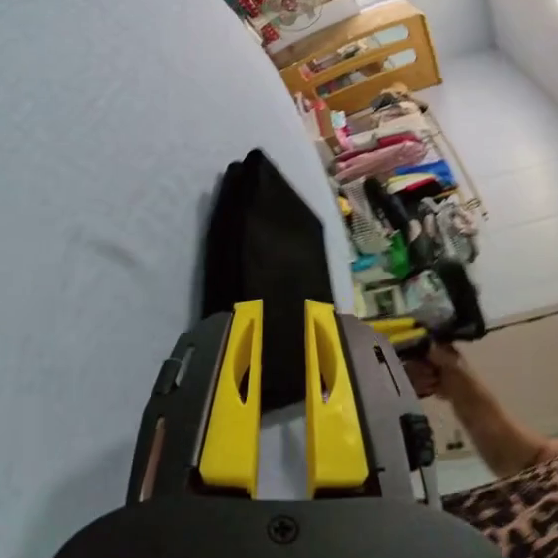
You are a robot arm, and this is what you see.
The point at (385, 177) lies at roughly 224 centimetres from the camera.
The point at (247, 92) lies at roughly 52 centimetres from the camera.
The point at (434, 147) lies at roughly 227 centimetres from the camera.
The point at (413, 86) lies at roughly 271 centimetres from the camera.
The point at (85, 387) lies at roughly 16 centimetres from the camera.
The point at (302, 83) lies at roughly 273 centimetres from the camera.
